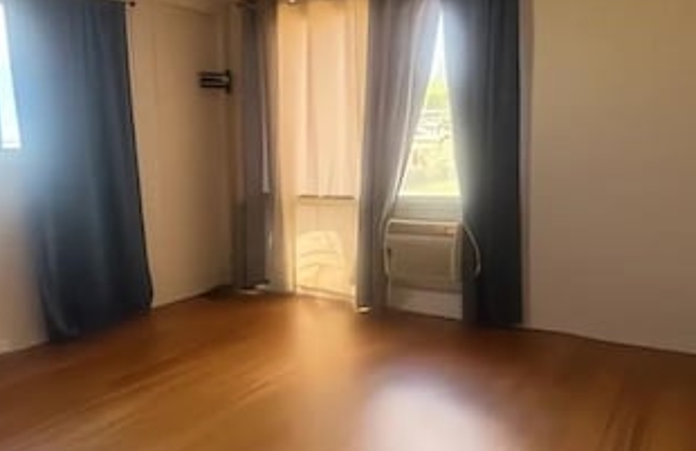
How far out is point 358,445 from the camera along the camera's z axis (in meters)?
2.46

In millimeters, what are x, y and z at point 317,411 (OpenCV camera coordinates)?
(-157, 883, 2780)

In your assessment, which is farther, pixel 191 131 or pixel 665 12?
pixel 191 131

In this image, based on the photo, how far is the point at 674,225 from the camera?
350cm

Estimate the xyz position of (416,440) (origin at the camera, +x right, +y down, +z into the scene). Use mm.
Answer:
(274, 910, 2508)

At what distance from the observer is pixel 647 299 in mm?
3625

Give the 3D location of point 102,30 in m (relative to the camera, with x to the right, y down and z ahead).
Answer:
(-1.68, -1.32, 3.96)

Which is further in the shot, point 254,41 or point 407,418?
point 254,41

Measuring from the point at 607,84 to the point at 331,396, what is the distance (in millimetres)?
2388

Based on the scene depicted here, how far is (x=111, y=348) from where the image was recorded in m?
3.64

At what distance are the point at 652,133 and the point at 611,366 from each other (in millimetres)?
1322

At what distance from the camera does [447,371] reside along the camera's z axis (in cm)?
330

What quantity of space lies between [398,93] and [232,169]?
68.1 inches

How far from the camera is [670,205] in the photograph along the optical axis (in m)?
3.50

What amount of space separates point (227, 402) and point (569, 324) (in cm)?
224

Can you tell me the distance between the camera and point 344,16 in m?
4.44

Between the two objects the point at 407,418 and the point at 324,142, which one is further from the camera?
the point at 324,142

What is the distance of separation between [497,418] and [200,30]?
3777 millimetres

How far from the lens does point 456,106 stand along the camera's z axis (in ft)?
13.1

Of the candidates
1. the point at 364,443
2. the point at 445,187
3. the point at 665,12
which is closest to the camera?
the point at 364,443

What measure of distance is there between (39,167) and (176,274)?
4.92ft

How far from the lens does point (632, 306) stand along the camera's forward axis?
3.68 metres

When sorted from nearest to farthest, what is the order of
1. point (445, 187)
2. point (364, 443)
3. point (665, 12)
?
point (364, 443) → point (665, 12) → point (445, 187)
